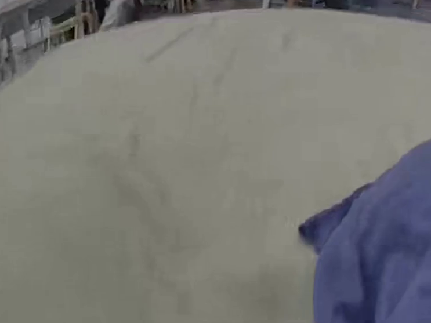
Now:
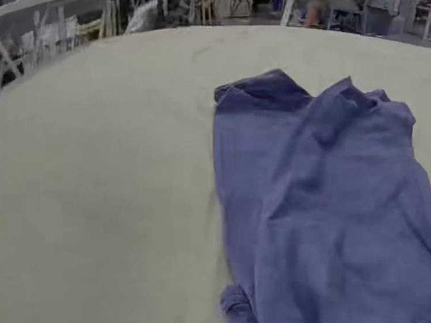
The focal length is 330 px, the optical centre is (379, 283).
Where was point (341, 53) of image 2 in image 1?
[321, 38]
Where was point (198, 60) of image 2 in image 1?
[150, 68]
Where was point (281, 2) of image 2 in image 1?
out of view
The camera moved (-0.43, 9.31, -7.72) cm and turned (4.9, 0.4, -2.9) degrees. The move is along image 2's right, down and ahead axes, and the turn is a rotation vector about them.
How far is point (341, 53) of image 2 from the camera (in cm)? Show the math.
In image 1: (321, 38)
Lens distortion: too large to triangulate
Depth by eye ≈ 62.6 cm
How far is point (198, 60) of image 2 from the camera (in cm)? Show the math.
In image 1: (150, 68)
Lens distortion: too large to triangulate
Depth by eye ≈ 45.9 cm
